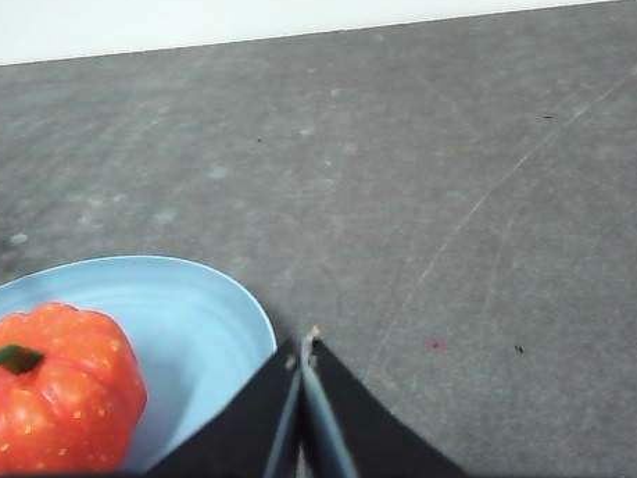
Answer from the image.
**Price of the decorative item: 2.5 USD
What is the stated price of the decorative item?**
2.5 USD

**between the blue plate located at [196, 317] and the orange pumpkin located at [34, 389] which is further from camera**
The blue plate

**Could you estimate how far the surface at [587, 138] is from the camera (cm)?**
44.1 cm

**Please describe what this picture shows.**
The picture shows an orange-red pumpkin-shaped object with a dark green stem on a light blue plate, which rests on a worn grey surface with a dark gripper visible at the lower edge.

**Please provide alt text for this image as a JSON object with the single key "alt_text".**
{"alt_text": "An orange-red pumpkin on a light blue plate, set on a grey surface, with a dark gripper in the foreground."}

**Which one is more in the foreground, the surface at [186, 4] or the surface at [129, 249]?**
The surface at [129, 249]

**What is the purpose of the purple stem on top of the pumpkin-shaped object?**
The stem is dark green, not purple.

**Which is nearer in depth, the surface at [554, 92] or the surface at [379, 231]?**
The surface at [379, 231]

